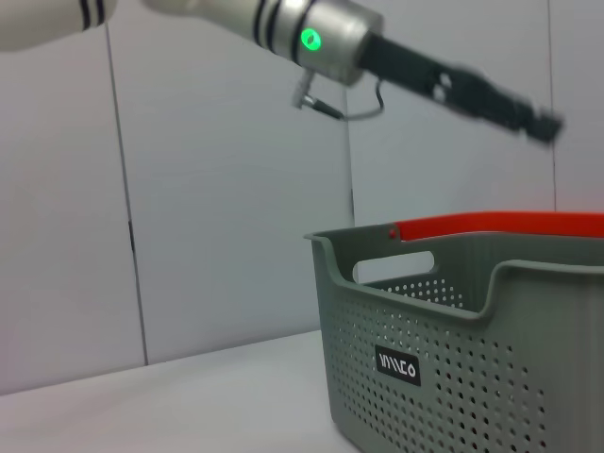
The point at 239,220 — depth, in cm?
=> ~91.5cm
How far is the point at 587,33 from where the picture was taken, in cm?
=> ~56.5cm
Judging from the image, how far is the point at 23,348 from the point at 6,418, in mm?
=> ~133mm
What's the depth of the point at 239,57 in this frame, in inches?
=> ~35.2in
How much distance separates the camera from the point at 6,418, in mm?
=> ~706mm
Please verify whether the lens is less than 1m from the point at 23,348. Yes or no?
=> yes
